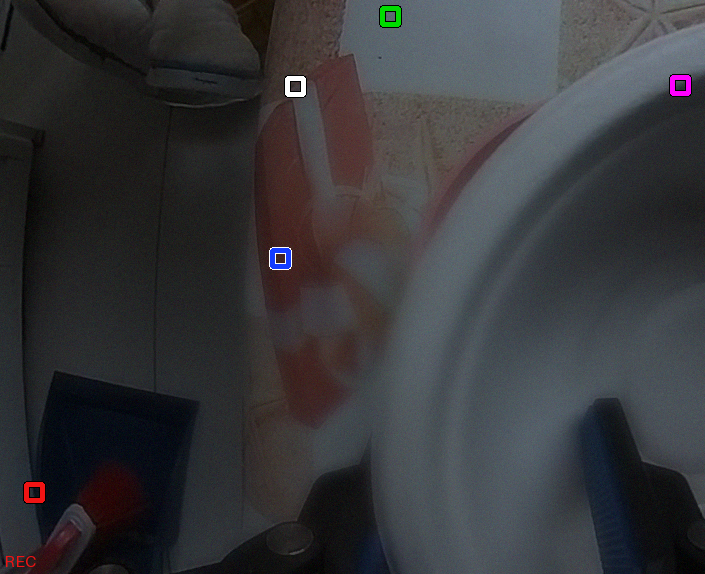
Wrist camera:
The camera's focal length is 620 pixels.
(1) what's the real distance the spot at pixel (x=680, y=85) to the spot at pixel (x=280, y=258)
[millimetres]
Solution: Around 127mm
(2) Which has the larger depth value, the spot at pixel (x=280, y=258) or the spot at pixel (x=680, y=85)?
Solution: The spot at pixel (x=280, y=258)
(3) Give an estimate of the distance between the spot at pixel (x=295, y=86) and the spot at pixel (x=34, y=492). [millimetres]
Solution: Around 820mm
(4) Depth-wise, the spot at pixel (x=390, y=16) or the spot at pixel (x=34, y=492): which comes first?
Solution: The spot at pixel (x=390, y=16)
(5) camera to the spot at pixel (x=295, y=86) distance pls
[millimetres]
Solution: Around 175mm
